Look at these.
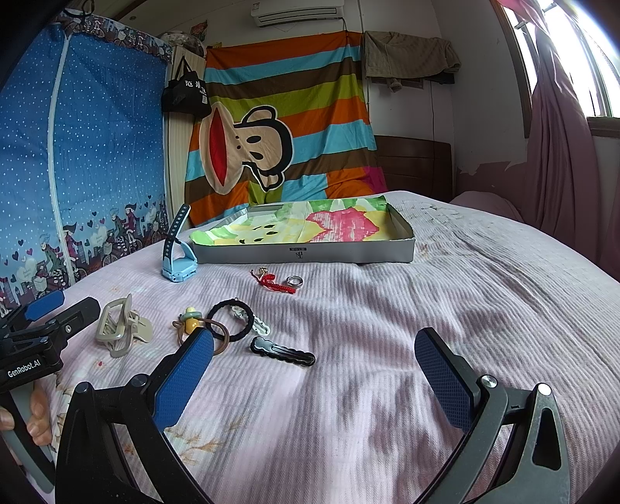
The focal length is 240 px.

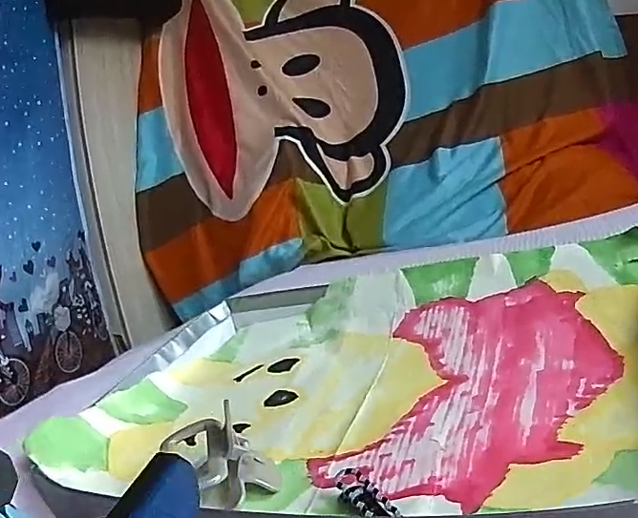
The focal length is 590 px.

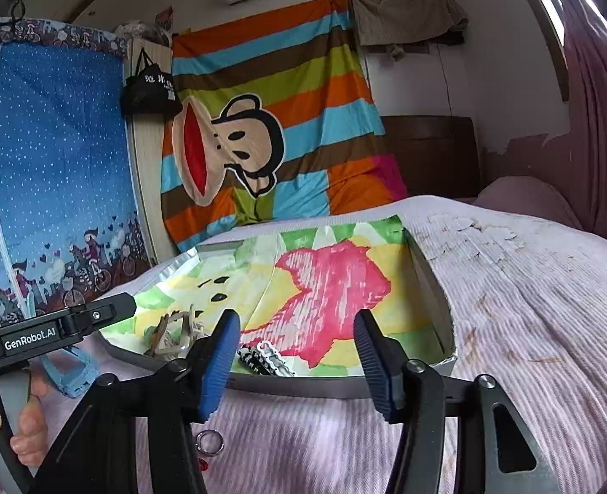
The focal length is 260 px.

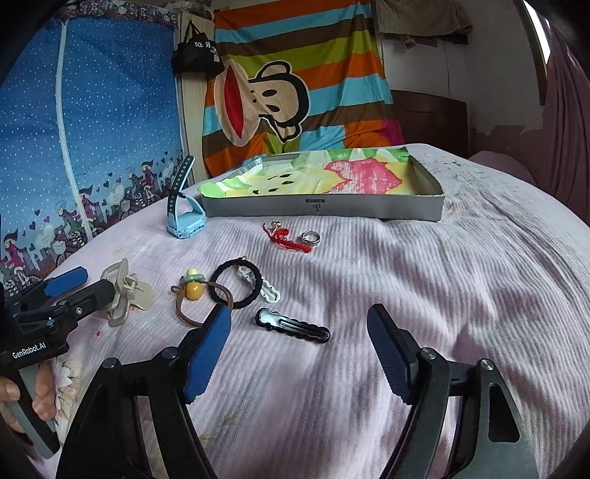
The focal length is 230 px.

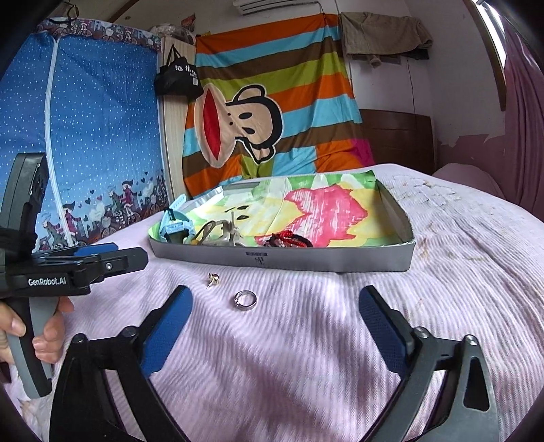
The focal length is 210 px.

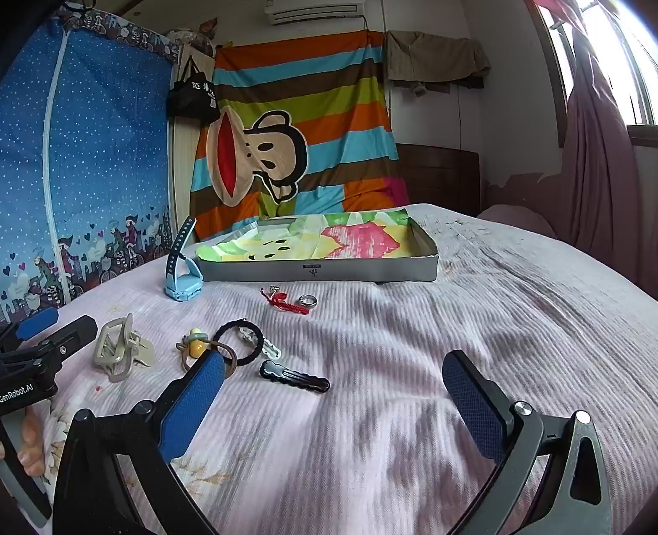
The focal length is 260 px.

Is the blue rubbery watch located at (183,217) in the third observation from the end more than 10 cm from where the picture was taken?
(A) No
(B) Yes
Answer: B
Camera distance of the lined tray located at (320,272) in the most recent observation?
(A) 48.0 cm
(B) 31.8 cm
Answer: B
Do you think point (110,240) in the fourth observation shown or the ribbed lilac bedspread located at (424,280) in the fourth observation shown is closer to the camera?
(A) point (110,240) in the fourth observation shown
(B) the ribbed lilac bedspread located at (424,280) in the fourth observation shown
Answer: B
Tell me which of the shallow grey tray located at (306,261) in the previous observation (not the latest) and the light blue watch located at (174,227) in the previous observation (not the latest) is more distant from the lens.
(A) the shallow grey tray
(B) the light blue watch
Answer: B
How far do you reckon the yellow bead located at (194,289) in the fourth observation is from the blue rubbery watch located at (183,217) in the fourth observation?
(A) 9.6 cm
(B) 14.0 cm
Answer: B
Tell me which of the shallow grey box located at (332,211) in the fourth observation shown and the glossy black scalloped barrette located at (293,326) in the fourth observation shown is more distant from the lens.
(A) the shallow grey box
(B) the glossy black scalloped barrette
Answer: A
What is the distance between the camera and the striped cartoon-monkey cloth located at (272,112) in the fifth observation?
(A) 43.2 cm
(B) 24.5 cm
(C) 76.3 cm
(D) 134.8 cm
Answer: D
